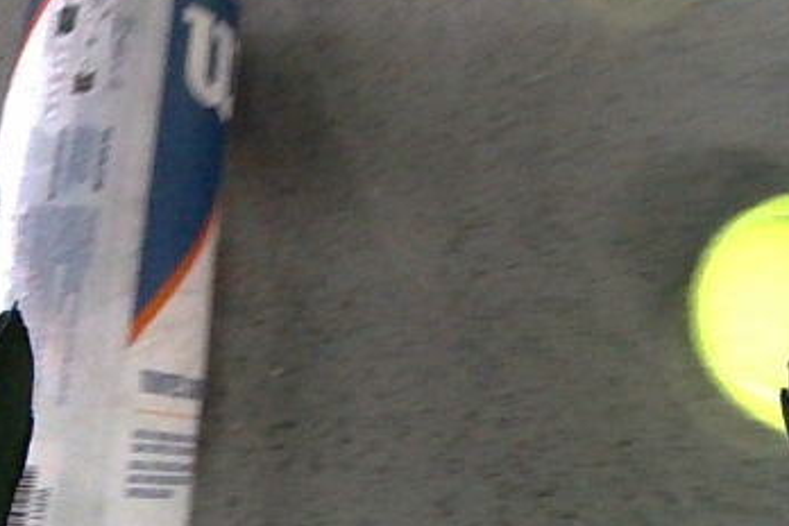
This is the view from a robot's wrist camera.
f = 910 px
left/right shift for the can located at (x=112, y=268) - 69 mm left
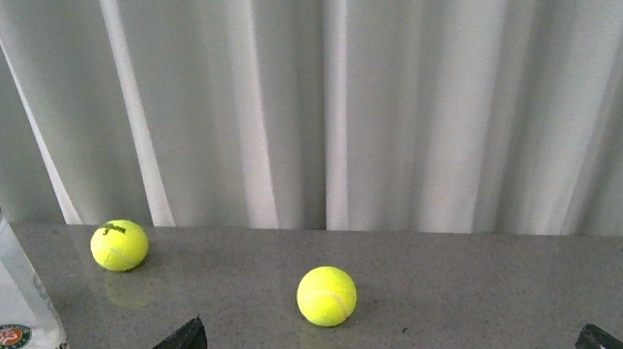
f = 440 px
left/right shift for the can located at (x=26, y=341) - 250 mm left
